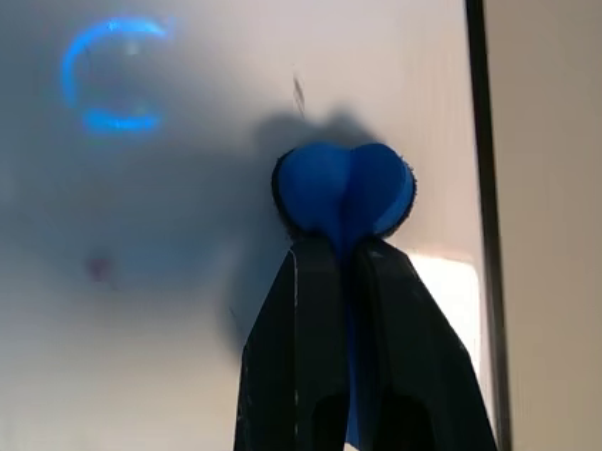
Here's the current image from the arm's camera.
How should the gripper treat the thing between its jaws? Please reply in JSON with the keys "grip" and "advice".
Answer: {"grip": "gentle but steady", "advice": "Keep just enough pressure to stop it slipping, and move slowly so the rounded end isn't knocked."}
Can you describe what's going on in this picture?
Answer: Dark gripper jaws reach in from the bottom, holding a blue object with a rounded, two-lobed end over a pale, shiny surface. A glowing blue, C-shaped light shows on the surface at the upper left, and a dark line runs down the right side.
From the camera, how far is the point at (309, 290)? I need it in cm. Roughly is fine. Just the number.
Answer: 10
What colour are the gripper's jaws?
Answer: The jaws are black.
how far away is the point at (325, 266) from the point at (345, 184)
I need it in cm. Roughly is fine. Just the number.
Answer: 3
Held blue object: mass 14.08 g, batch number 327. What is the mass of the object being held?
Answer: 14.08 g
The point at (424, 356) is how far from the camera? I need it in cm. Roughly is fine. Just the number.
Answer: 9
